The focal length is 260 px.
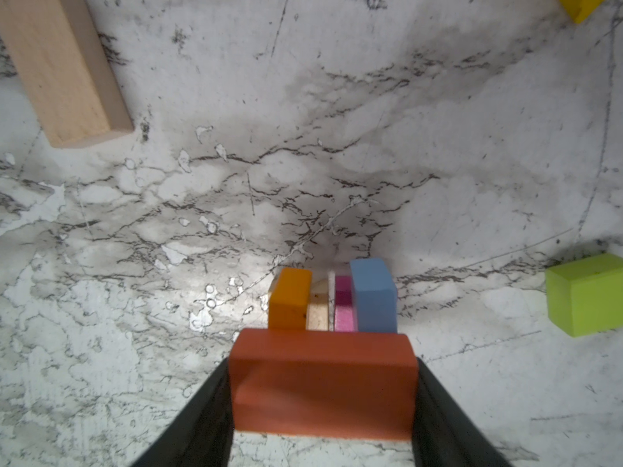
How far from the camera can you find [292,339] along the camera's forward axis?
9.2cm

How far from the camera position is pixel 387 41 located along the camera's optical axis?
4.27 inches

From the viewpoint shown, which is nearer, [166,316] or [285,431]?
[285,431]

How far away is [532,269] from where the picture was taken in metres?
0.13

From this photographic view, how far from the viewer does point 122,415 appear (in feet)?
0.56

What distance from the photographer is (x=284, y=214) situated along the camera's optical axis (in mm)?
131

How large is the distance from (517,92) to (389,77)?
0.06 m

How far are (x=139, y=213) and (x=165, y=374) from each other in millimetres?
91

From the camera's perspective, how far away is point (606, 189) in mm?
117

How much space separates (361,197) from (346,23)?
2.76 inches

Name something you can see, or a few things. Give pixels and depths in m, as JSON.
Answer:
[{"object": "orange block", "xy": [289, 299], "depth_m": 0.098}, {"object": "red block", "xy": [323, 384], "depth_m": 0.085}, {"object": "blue block", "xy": [373, 295], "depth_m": 0.093}]

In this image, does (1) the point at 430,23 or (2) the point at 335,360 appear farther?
(1) the point at 430,23

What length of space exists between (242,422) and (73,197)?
132mm

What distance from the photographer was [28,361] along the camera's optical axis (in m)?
0.17

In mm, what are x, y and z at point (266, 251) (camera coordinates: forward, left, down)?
(137, 23, 9)

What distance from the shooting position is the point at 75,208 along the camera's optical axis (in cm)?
13.8

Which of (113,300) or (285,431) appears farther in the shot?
(113,300)

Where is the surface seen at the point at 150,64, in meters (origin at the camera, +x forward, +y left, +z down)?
(0.118, 0.072, -0.071)
